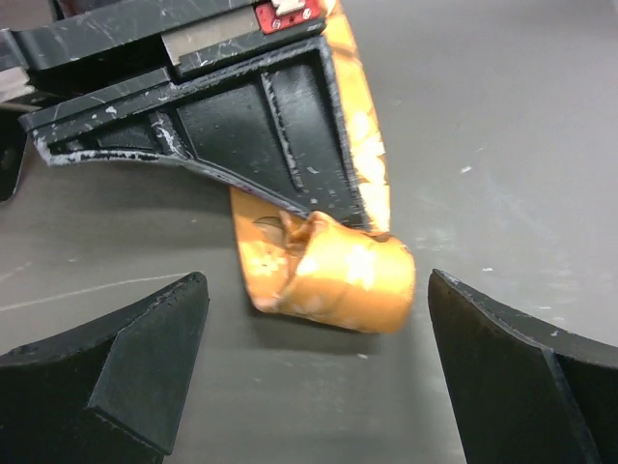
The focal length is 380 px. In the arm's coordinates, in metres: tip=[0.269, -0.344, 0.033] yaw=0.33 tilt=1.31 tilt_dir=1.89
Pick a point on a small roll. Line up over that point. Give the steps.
Small roll: pixel (338, 275)
Where the gripper would land: (316, 281)
Offset right in the picture ≈ 0.006 m
Offset up in the picture ≈ -0.004 m
Picture right, in the arm's axes = (cos(yaw), sin(yaw)) = (cos(0.33), sin(0.33)) = (0.946, 0.324)
Picture up, in the arm's axes = (-sin(yaw), cos(yaw)) = (-0.324, 0.946)
Move = offset right × picture right + offset up × picture up = 0.006 × (0.946, 0.324) + (-0.004) × (-0.324, 0.946) = (0.007, -0.002) m
Target = tip + move = (0.269, -0.344) + (0.007, -0.002) = (0.276, -0.346) m
Length of the move = √(0.007² + (-0.002)²) = 0.007 m
Lined up before the move (within 0.02 m)? 0.007 < 0.02, so yes
